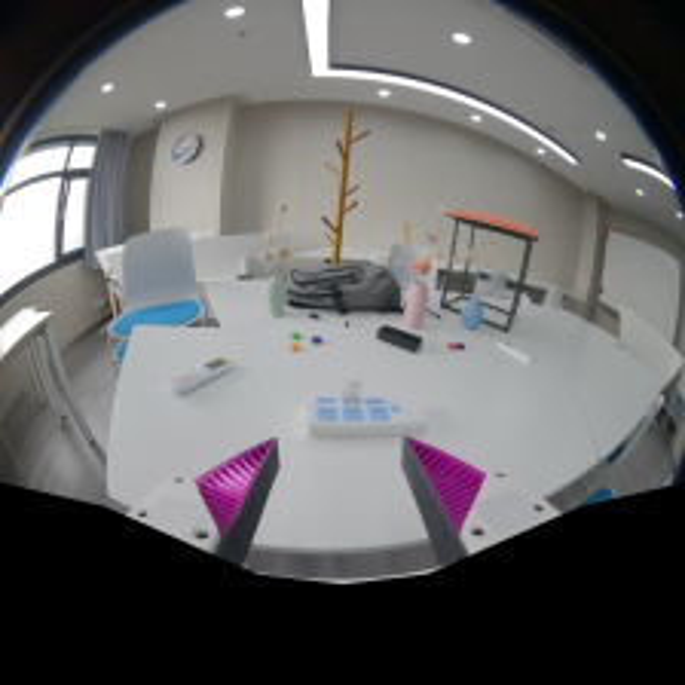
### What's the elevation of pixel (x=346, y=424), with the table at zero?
27 mm

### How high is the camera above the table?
334 mm

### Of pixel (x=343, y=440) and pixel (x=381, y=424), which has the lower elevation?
Pixel (x=343, y=440)

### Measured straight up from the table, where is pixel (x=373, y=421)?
29 mm

